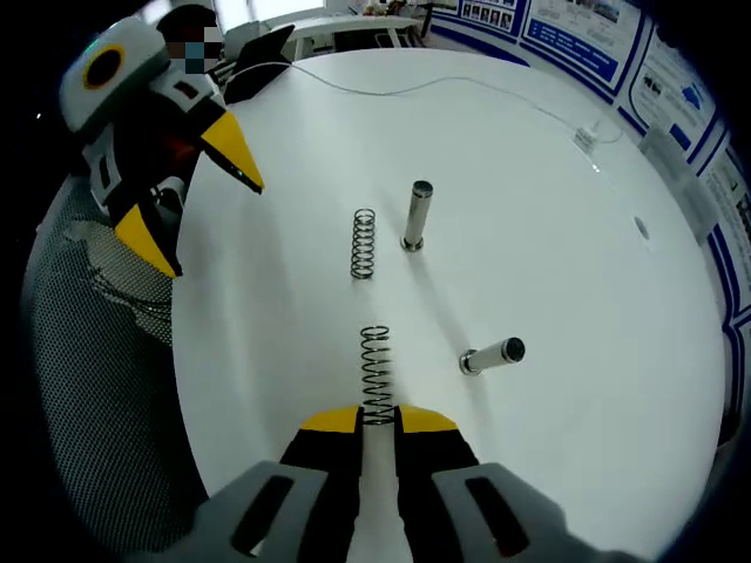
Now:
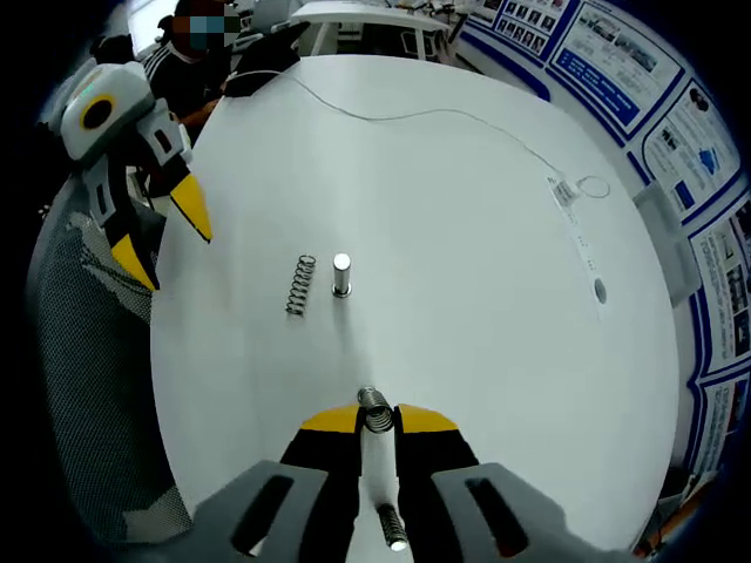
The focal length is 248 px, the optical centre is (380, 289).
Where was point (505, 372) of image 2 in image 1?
[591, 310]
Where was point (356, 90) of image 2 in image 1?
[361, 74]
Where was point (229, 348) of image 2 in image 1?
[281, 336]
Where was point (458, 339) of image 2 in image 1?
[543, 280]
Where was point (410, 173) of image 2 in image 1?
[443, 131]
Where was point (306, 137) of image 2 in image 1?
[327, 115]
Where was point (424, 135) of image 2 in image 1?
[443, 101]
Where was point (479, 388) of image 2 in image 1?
[574, 331]
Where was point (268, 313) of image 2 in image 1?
[327, 283]
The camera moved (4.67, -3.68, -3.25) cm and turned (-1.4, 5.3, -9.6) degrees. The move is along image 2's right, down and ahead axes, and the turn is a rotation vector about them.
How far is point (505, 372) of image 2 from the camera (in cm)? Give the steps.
Same point in image 1: (591, 310)
Lens distortion: too large to triangulate
Estimated depth ≈ 21.5 cm
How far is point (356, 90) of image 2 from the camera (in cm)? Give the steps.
Same point in image 1: (361, 74)
Lens distortion: too large to triangulate
Estimated depth ≈ 33.9 cm
